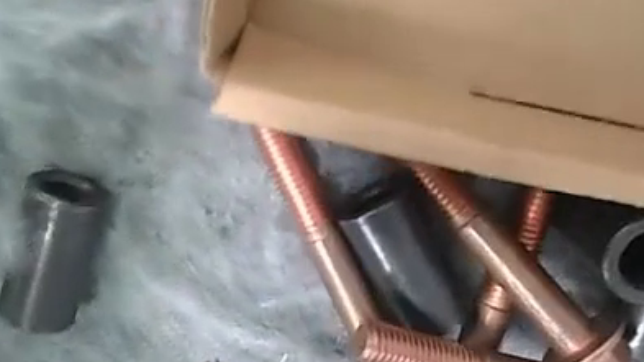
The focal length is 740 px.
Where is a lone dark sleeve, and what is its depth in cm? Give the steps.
Pixel: (49, 246)
Endpoints: (37, 333), (75, 172)
Size in the image = √((75 - 37)² + (333 - 172)²) = 165 px
Physical size ≈ 4.0 cm
Distance = focal length × physical size / size in the image = 740 × 4.0 / 165 = 17.9 cm
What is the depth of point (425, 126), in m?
0.13
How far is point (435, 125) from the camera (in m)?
0.13
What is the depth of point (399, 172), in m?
0.17
